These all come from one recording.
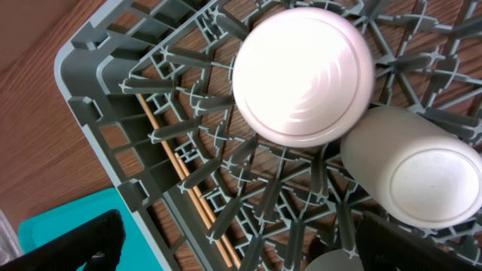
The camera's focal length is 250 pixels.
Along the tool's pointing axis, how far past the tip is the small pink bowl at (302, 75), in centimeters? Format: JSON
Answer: {"result_cm": 9.9}
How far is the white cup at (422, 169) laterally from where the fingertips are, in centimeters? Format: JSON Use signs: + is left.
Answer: {"left_cm": -10.4}
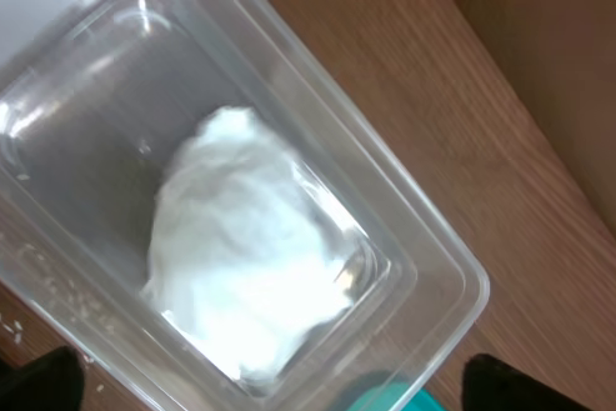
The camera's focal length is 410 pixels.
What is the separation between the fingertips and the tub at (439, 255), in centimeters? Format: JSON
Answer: {"result_cm": 19.5}
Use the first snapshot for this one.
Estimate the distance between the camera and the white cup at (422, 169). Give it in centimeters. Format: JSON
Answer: {"result_cm": 13.7}
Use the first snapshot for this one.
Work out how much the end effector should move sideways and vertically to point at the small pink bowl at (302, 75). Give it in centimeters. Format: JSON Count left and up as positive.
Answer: {"left_cm": -4.3, "up_cm": 3.8}
